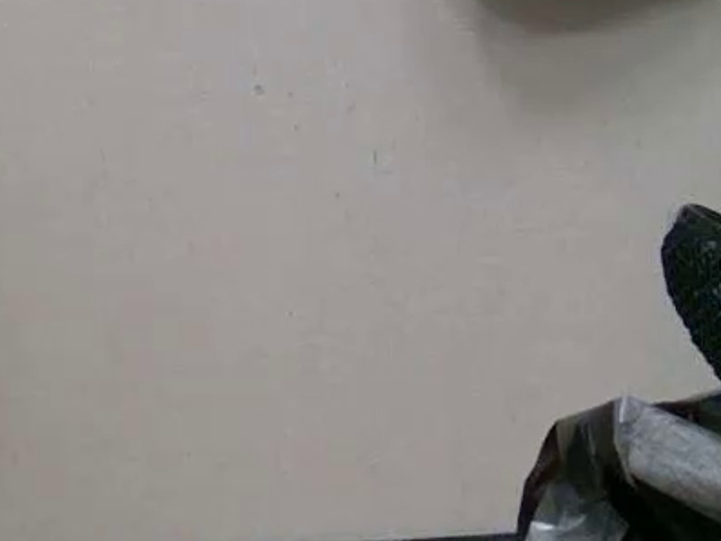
The range from the camera to pixel (124, 478) is 64.9 cm.
The range from the camera to pixel (55, 245) is 57.7 cm.
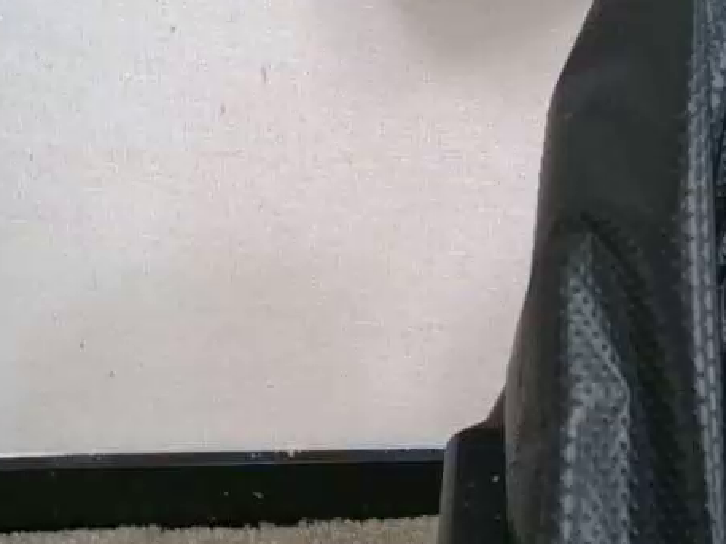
The range from the camera to pixel (309, 309) is 57.3 cm.
The range from the camera to pixel (233, 190) is 52.7 cm.
